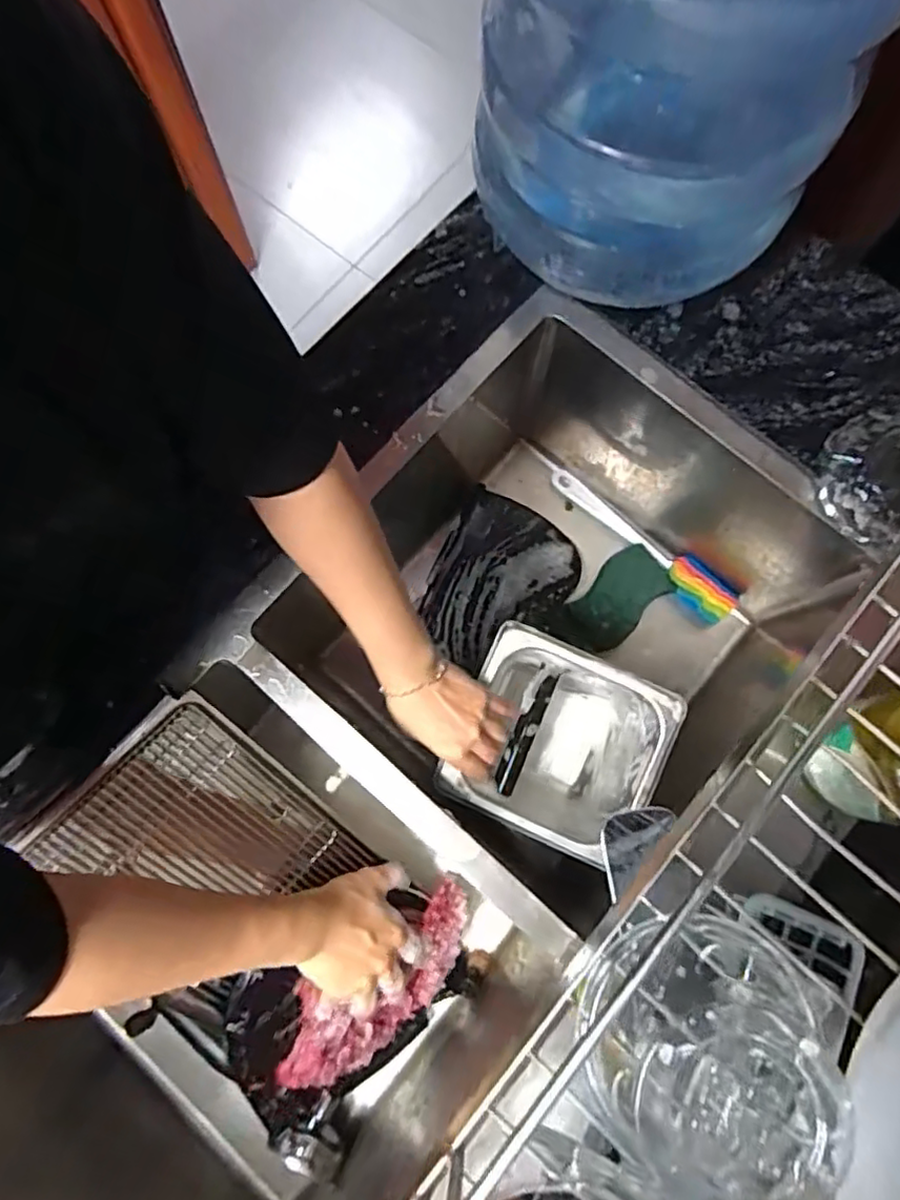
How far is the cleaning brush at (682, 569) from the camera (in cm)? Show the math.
Edges: (556, 468), (727, 616)
True size across the line of sight ~ 25.8 cm
Size in pixels = sqrt((727 - 556)**2 + (616 - 468)**2) = 226 px
Focal length ~ 640 px
Depth = focal length * true size / size in pixels = 640 * 25.8 / 226 = 73.1 cm
